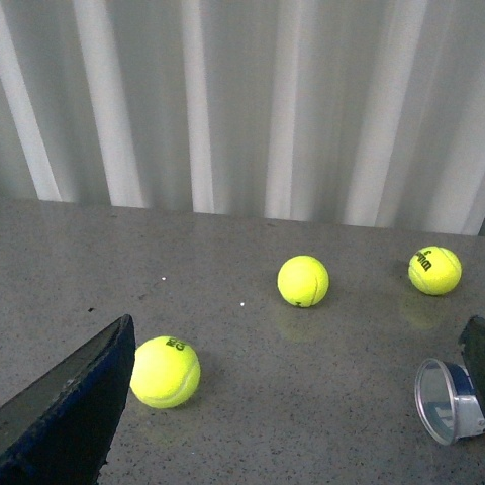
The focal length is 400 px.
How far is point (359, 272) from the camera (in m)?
0.61
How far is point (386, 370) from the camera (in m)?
0.45
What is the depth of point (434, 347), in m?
0.48
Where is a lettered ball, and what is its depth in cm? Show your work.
Position in the image: (435, 267)
Opposite edges: (434, 246), (434, 294)
Span in the image = 294 − 246 = 48 px
Real span ≈ 6.7 cm
Depth = focal length × real span / span in the image = 400 × 6.7 / 48 = 55.8 cm
